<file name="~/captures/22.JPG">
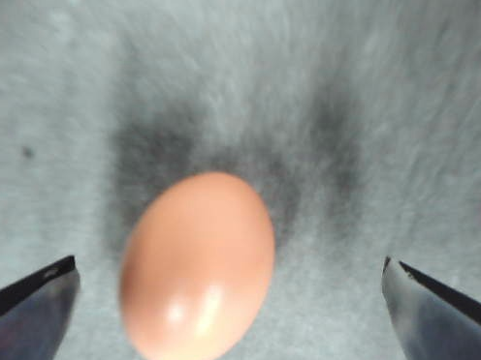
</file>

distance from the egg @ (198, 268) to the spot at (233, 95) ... 62 millimetres.
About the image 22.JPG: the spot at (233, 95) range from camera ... 149 millimetres.
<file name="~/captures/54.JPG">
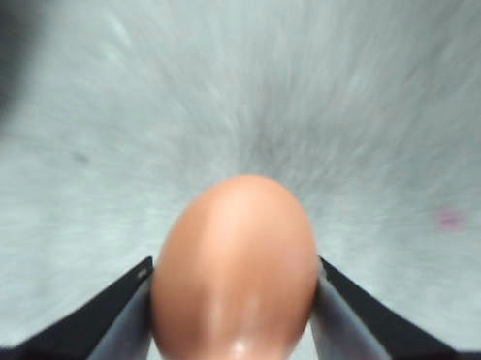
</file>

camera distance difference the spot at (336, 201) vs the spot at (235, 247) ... 91 millimetres.
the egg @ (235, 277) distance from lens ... 96 millimetres.
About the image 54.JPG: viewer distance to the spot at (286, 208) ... 112 millimetres.
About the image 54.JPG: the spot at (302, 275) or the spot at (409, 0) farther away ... The spot at (409, 0).
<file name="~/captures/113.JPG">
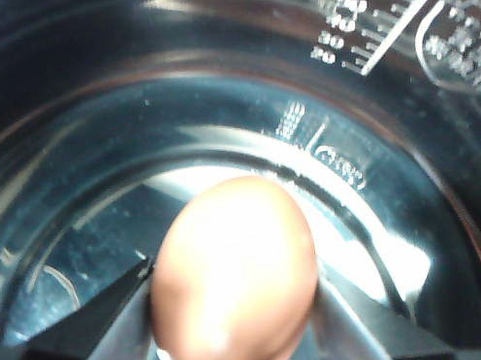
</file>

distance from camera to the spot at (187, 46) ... 135 millimetres.
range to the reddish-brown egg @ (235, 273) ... 101 millimetres.
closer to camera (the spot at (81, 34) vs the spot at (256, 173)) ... The spot at (81, 34).
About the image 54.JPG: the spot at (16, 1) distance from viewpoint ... 195 millimetres.
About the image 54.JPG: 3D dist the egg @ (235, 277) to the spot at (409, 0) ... 150 millimetres.
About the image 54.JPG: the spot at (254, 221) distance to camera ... 104 millimetres.
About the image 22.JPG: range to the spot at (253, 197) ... 129 millimetres.
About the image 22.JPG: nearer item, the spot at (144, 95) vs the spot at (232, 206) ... The spot at (232, 206).
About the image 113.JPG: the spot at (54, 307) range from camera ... 158 millimetres.
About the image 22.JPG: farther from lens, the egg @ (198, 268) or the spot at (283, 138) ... The spot at (283, 138).
